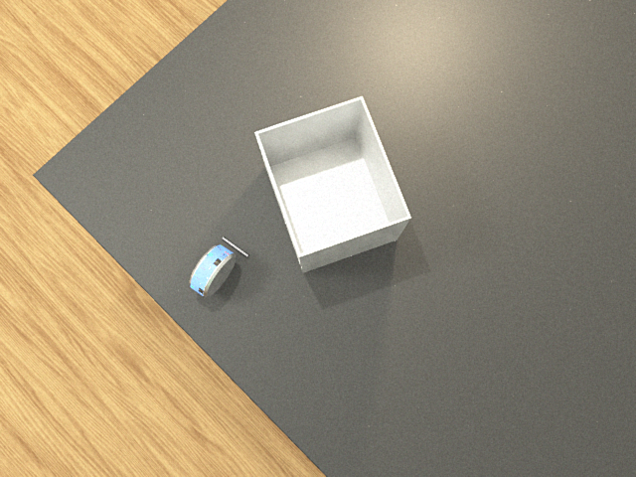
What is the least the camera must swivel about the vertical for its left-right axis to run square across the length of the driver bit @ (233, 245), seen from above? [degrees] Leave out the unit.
52
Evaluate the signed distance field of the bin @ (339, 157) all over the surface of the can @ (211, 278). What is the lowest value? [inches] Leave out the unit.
3.8
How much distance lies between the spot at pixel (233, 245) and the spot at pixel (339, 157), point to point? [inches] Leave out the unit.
9.6
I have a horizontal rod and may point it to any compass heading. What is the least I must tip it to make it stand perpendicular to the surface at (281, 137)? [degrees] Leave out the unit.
0
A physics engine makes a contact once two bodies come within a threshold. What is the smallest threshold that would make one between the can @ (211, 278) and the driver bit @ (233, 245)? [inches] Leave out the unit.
0.9
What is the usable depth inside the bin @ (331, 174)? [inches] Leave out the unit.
6.0
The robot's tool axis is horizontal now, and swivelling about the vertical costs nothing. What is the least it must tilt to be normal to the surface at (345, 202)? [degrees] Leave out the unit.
90
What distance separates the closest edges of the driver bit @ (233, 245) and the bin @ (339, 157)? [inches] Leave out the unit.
3.0
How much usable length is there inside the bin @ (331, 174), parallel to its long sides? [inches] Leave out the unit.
7.8
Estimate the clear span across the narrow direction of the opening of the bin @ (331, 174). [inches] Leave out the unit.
6.6
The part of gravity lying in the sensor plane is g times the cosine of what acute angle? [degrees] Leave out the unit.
78
